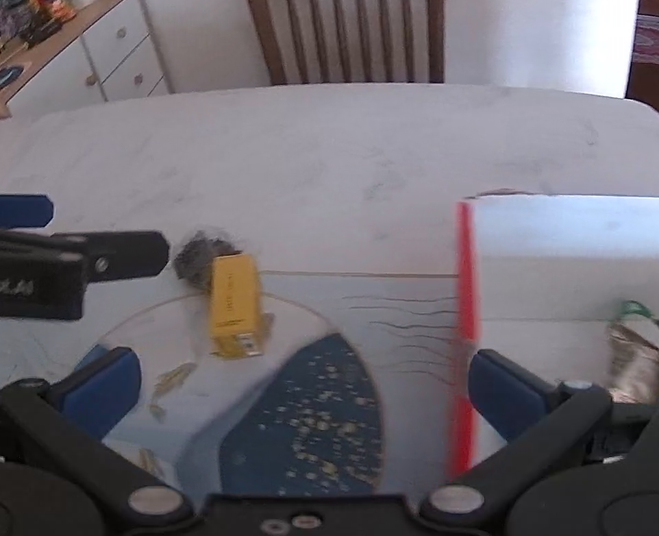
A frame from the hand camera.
> Depth of the surface at (331, 113) from the viewer?
It's roughly 54.9 centimetres from the lens.
> Depth of the surface at (11, 26) from the viewer?
It's roughly 95.8 centimetres from the lens.
> Depth of the surface at (601, 274) from the viewer?
It's roughly 29.4 centimetres from the lens.
> Depth of the surface at (628, 153) from the viewer?
It's roughly 44.0 centimetres from the lens.
> Depth of the surface at (381, 244) from the viewer?
It's roughly 40.8 centimetres from the lens.
> Depth of the surface at (168, 210) from the viewer?
It's roughly 47.7 centimetres from the lens.
> How far off is the surface at (13, 269) from whoever took this picture?
About 13.5 centimetres from the camera.
> Calculate the distance from the surface at (168, 210) to the surface at (381, 244).
Around 21.3 centimetres.
